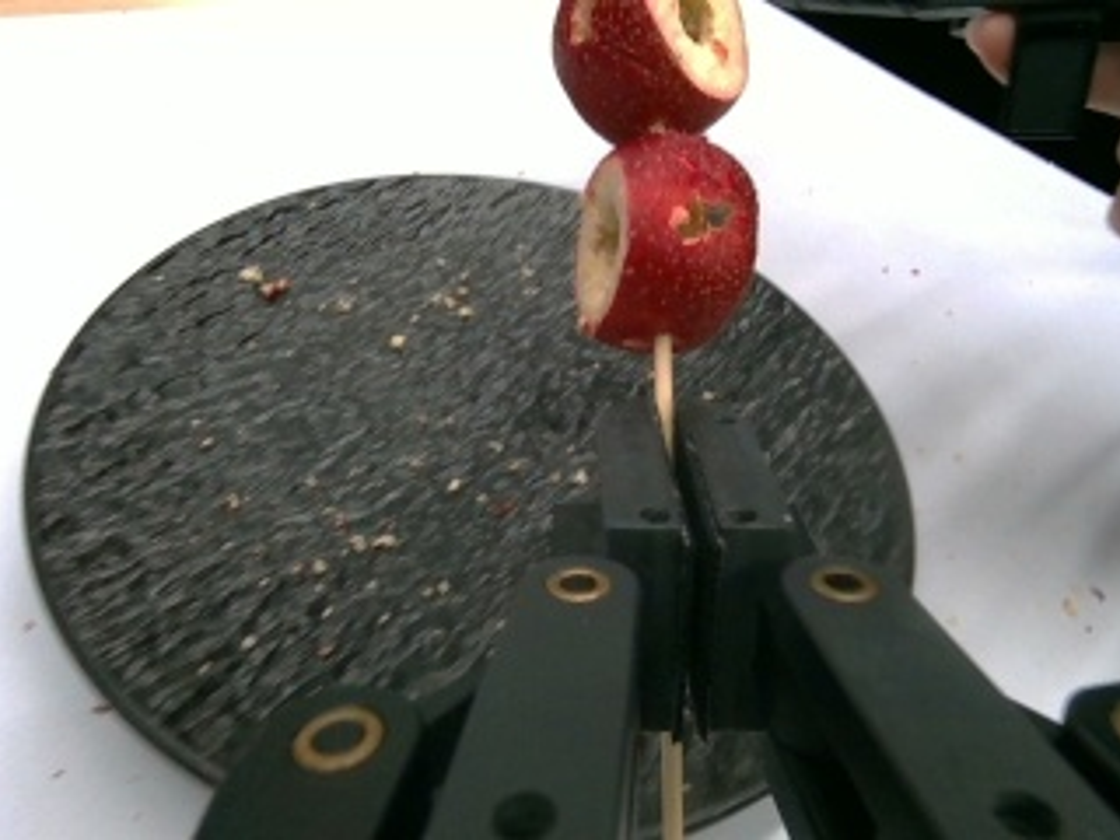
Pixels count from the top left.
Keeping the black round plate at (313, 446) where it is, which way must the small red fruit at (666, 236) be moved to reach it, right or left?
Left

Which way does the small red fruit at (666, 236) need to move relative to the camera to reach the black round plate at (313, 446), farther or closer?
Farther

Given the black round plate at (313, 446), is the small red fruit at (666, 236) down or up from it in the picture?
Up

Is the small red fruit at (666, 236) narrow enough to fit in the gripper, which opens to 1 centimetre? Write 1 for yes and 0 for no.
0

